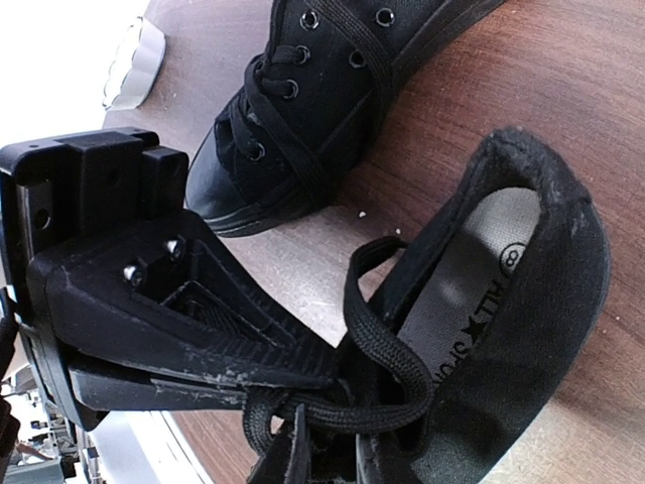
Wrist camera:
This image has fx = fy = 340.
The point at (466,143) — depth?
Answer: 0.135 metres
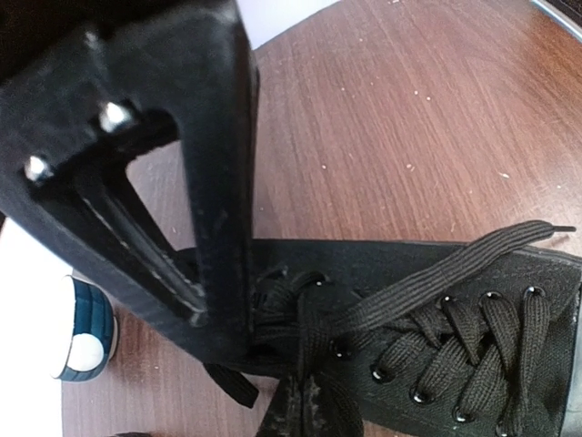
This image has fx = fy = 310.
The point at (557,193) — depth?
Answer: 0.120 metres
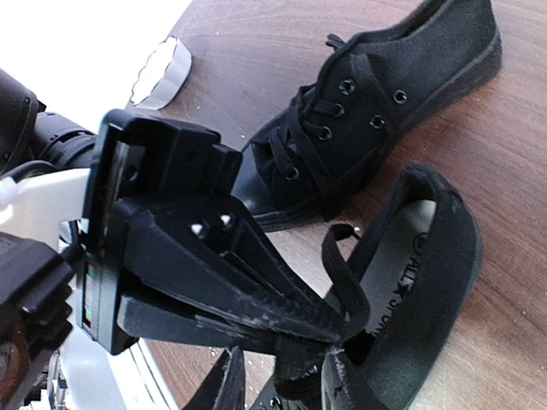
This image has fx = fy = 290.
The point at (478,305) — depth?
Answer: 0.131 metres
